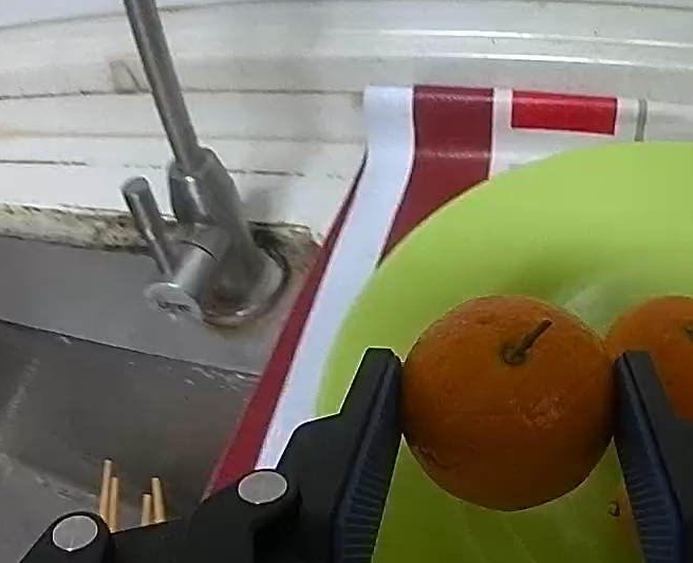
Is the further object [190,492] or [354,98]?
[354,98]

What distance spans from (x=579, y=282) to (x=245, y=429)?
0.11 metres

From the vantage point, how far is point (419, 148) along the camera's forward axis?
0.26 metres

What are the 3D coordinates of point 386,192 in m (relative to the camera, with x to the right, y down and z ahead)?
(0.015, -0.035, 0.255)

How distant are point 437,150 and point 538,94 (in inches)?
1.82

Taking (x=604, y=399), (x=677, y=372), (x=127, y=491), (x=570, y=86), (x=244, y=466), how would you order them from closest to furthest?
1. (x=604, y=399)
2. (x=677, y=372)
3. (x=244, y=466)
4. (x=127, y=491)
5. (x=570, y=86)

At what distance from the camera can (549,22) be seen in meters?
0.23

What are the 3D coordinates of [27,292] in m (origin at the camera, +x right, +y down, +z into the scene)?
(-0.149, 0.009, 0.276)

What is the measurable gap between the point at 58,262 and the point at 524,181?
21.1 centimetres

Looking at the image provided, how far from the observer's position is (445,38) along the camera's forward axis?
0.793 ft

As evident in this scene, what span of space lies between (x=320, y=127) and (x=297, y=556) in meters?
0.22

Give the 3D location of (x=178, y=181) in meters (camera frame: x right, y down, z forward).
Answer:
(-0.057, -0.032, 0.211)

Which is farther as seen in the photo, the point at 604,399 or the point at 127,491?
the point at 127,491

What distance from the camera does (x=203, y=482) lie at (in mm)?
202

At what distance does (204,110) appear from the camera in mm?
291

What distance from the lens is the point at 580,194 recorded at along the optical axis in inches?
8.21

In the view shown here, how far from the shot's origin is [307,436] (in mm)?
97

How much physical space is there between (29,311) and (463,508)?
0.692 ft

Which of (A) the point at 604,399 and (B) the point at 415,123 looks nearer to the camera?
(A) the point at 604,399

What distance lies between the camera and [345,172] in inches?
10.52

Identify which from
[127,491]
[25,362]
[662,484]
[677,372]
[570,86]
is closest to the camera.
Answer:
[662,484]

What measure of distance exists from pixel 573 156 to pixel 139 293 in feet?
0.59

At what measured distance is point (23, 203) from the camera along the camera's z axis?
30.4 centimetres
